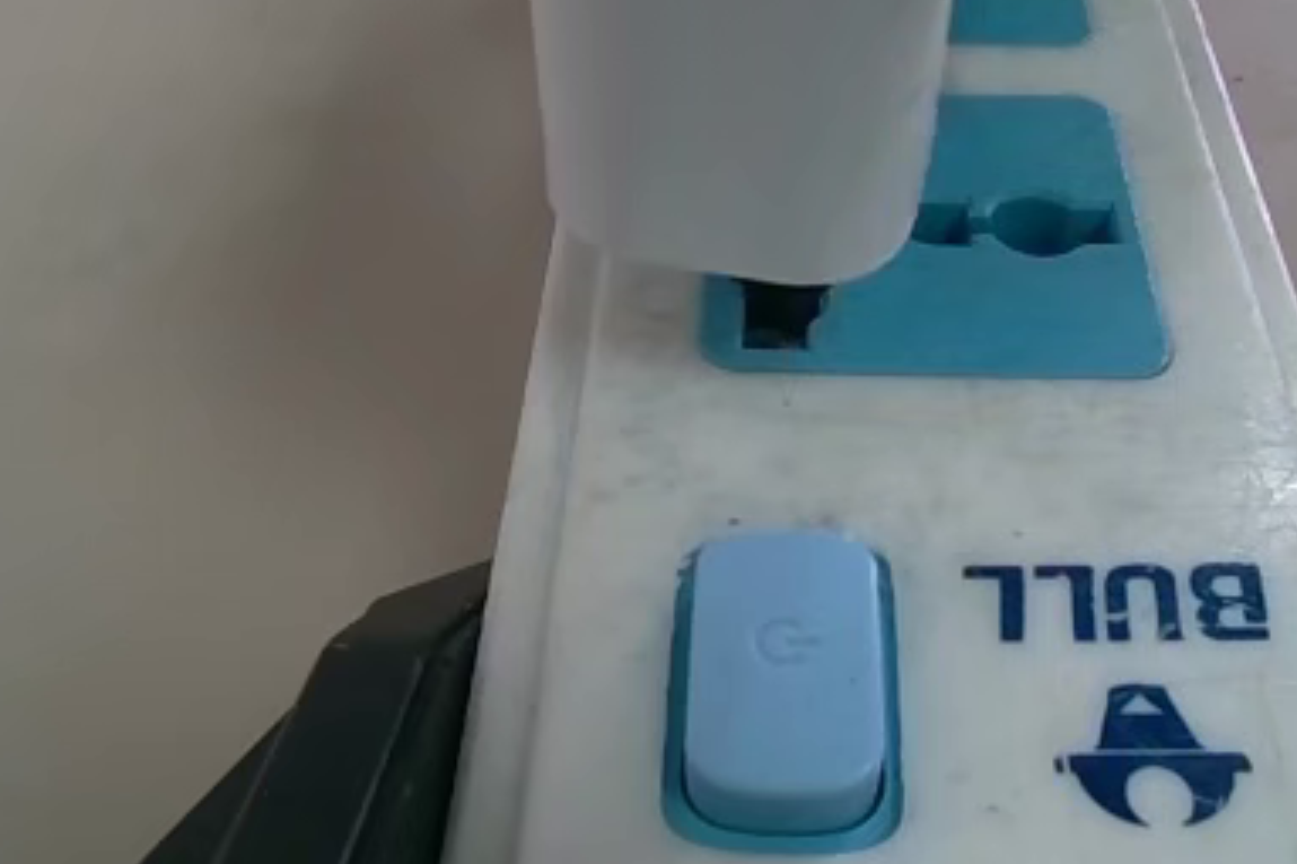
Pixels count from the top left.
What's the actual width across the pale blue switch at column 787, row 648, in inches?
0.5 in

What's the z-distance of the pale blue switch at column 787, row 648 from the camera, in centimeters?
7.7 cm

